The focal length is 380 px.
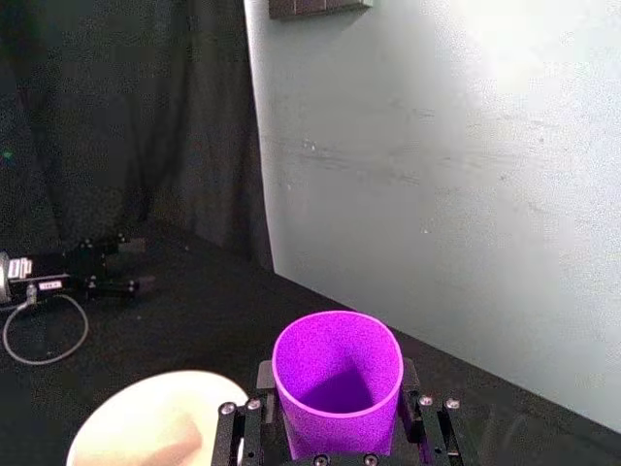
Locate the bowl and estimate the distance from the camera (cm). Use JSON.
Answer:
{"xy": [147, 422], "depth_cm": 33.7}

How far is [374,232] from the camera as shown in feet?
2.891

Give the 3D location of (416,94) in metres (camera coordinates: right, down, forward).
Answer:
(0.204, -0.265, 0.726)

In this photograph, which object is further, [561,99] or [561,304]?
[561,304]

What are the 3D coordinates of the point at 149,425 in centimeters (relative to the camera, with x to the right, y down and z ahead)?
(-14.3, 17.2, 33.9)

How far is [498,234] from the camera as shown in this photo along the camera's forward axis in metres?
0.691

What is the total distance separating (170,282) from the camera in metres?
0.667

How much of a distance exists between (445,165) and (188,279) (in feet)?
1.704

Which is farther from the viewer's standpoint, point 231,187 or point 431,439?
point 231,187

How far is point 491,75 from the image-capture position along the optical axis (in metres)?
0.632

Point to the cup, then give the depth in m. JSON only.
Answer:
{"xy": [339, 374], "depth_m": 0.169}

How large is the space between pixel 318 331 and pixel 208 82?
915 millimetres

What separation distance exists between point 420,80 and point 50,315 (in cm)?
73.7

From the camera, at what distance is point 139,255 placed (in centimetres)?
76.7

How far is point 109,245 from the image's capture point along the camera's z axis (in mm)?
505

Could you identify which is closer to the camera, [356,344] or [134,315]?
[356,344]

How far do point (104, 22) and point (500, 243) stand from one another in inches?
35.35

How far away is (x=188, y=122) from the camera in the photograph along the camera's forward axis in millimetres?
956

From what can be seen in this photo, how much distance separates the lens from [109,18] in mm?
784
